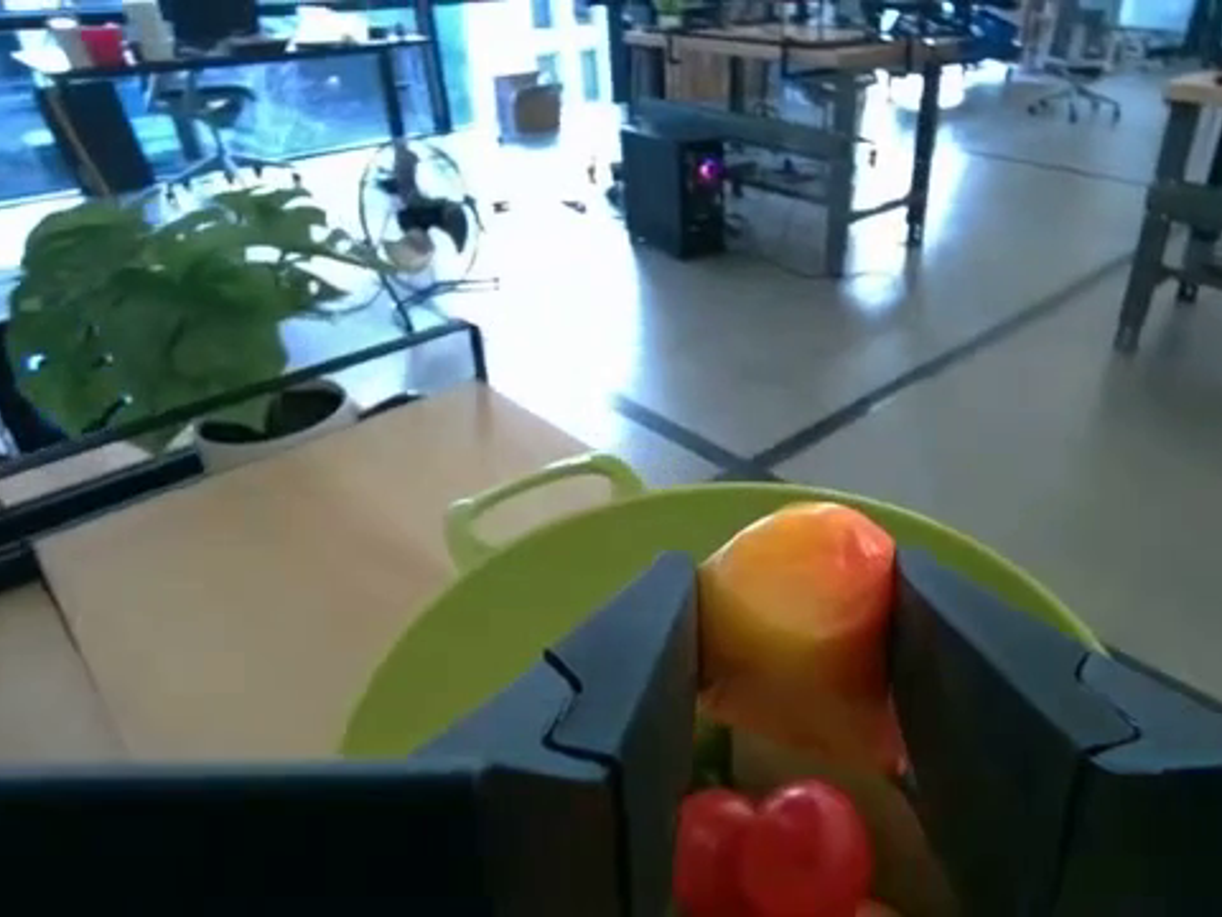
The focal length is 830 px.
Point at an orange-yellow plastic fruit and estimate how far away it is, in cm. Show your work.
Location: (798, 582)
Opposite edges: (800, 505), (800, 750)
Apparent span = 750 - 505 = 245 px
Real span ≈ 3.0 cm
Distance = focal length × real span / apparent span = 830 × 3.0 / 245 = 10.2 cm
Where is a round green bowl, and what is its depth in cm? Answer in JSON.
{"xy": [533, 584], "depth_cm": 20.0}
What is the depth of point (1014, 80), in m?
5.09
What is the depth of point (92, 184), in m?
3.03
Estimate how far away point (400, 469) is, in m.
0.36
